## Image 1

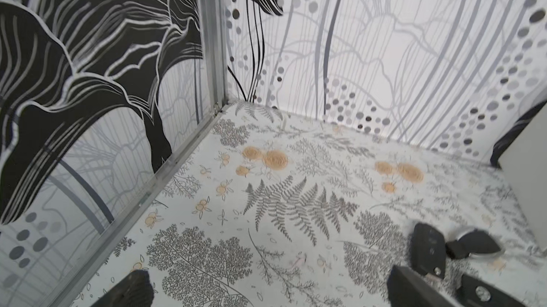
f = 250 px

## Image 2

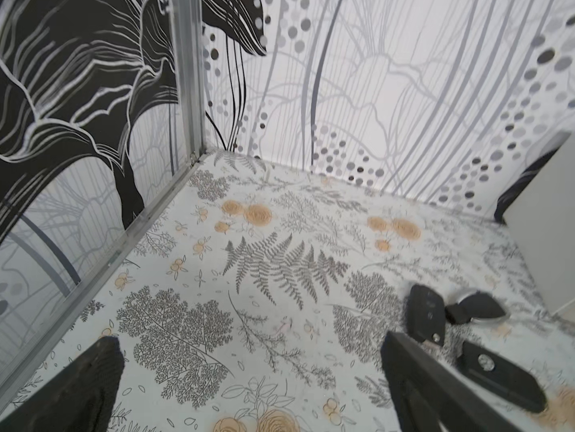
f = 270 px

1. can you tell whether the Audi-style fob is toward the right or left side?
right
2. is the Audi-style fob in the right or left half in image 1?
right
